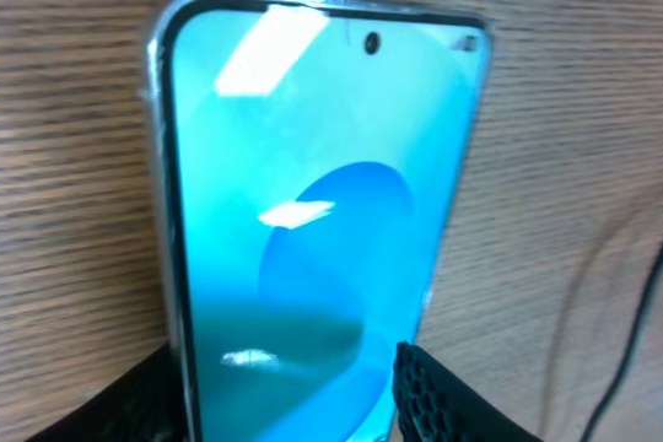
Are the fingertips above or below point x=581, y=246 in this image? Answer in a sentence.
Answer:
The fingertips appear below point x=581, y=246 in the image.
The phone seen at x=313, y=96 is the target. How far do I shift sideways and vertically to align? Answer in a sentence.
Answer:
In the plane at right angles to the fingers, the tool must move to align with the phone by 0.004 metres right and 0.061 metres up.
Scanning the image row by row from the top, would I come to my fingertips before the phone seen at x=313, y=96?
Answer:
No.
